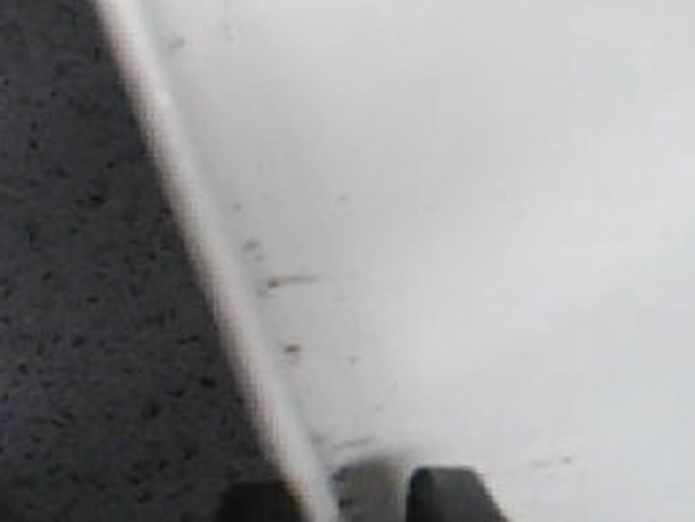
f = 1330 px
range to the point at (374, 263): 13.8 cm.
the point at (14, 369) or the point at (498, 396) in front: The point at (498, 396).
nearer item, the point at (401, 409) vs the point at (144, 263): The point at (401, 409).
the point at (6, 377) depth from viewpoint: 23.1 cm.
